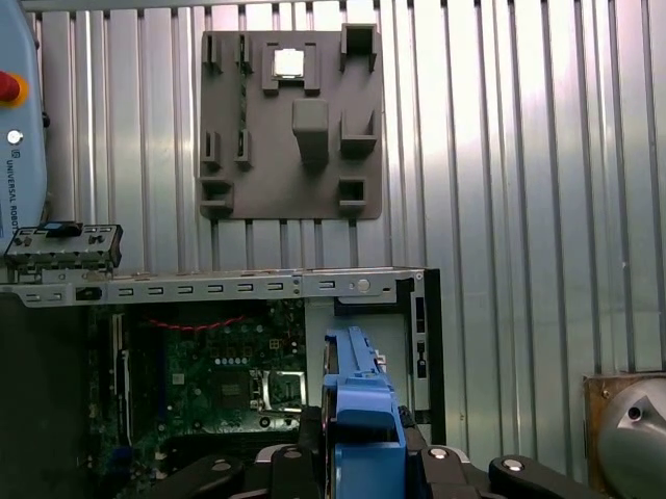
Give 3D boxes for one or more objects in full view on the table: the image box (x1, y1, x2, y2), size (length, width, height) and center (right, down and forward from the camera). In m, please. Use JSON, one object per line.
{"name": "gray plastic fixture plate", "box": [198, 25, 383, 219], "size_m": [0.214, 0.204, 0.145], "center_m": [-0.047, -0.145, 0.405]}

